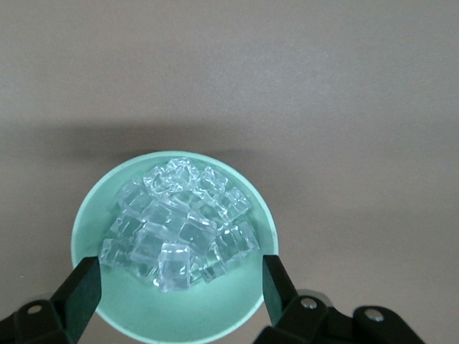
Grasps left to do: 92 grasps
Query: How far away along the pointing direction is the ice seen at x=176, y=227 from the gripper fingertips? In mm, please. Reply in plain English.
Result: The remaining forward travel before the fingers are even with the ice seen at x=176, y=227 is 61mm.
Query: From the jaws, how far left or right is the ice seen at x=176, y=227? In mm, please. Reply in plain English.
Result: Measured sideways from the fingers, the position of the ice seen at x=176, y=227 is 7mm left.
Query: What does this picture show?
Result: A pale green bowl holding a pile of clear, ice-like cubes sits on a plain grey surface, with two black gripper fingers at the bottom of the view.
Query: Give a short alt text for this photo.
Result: Clear cubes in a mint green bowl
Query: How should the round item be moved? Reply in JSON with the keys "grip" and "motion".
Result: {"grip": "hold the rim firmly but gently", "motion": "keep it level and move slowly so nothing spills"}
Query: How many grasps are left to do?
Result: There are 92 grasps left to do.
